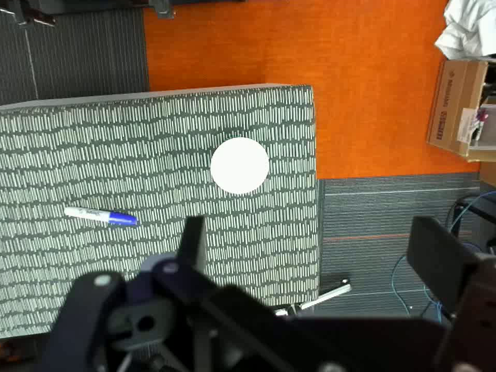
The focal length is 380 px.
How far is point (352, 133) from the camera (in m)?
1.445
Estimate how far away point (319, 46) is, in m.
1.325
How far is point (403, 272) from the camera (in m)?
1.648
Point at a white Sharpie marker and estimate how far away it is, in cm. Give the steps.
Pixel: (104, 216)
Endpoints: (64, 209), (136, 221)
Apparent size = √((136 − 64)² + (221 − 209)²) = 73 px
Physical size ≈ 14.0 cm
Depth = focal length × physical size / apparent size = 380 × 14.0 / 73 = 72.9 cm
